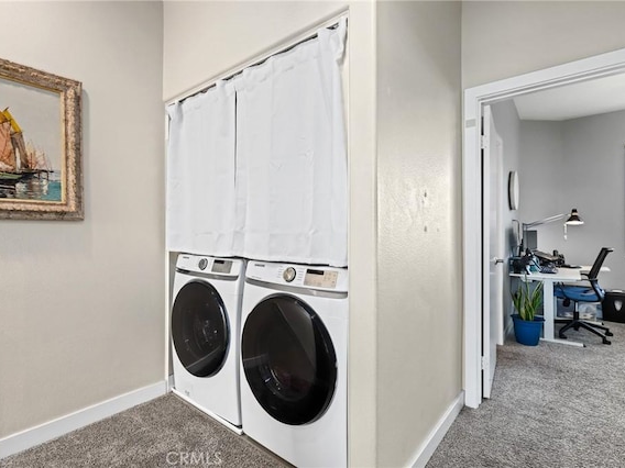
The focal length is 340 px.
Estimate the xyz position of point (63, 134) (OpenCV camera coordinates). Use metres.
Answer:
(-1.42, -0.57, 1.94)

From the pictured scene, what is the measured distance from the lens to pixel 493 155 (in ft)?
8.22

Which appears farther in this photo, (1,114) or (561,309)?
(561,309)

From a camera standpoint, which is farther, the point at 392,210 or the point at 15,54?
the point at 15,54

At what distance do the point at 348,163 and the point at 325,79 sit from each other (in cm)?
41

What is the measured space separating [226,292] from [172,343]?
2.66 ft

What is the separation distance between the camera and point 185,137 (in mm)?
2263

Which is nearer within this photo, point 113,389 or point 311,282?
point 311,282

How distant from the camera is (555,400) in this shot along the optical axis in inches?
91.7

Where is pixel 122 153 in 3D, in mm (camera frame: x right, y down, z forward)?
(-1230, -524, 2202)

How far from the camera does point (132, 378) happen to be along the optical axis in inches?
88.4

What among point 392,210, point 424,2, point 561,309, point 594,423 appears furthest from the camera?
point 561,309

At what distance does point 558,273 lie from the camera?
145 inches

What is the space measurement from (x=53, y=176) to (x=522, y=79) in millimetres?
2762

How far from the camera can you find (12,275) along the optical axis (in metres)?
1.77

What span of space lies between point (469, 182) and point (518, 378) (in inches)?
65.4

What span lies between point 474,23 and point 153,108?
2220 millimetres

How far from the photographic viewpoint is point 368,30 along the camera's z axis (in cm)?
133

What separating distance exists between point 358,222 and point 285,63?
0.89 metres

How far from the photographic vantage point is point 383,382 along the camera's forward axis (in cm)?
137

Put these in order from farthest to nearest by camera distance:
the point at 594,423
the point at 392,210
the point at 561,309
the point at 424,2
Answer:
the point at 561,309 → the point at 594,423 → the point at 424,2 → the point at 392,210

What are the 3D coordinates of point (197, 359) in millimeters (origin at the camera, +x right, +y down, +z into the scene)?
(-715, 784, 2112)

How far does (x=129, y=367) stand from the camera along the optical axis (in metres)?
2.23
